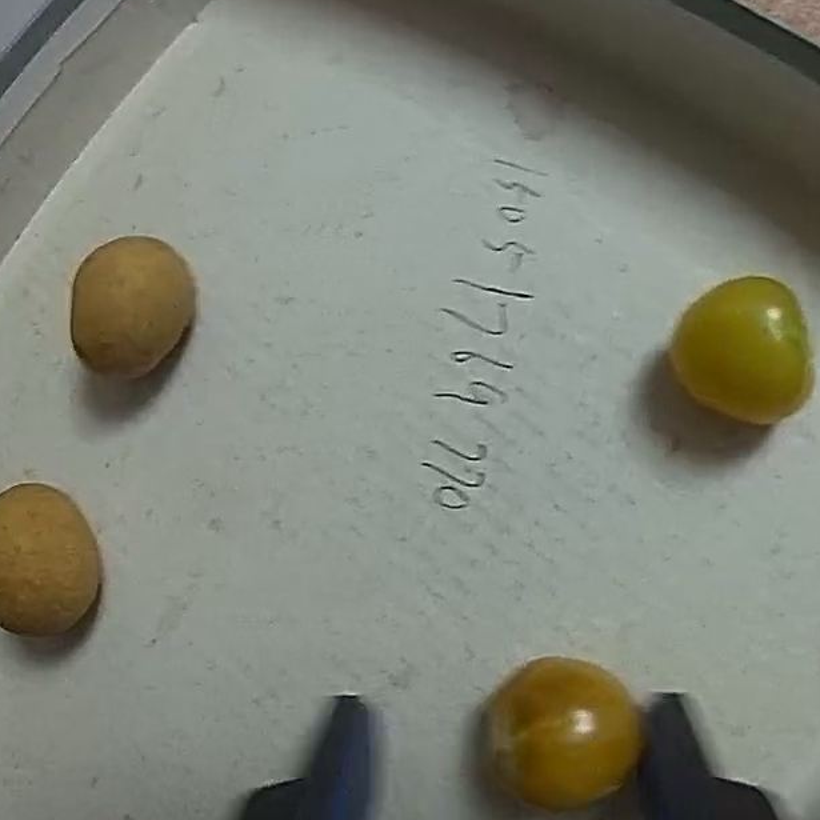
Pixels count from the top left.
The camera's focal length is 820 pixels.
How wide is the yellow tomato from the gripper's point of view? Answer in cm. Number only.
2.2
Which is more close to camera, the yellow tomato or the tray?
yellow tomato
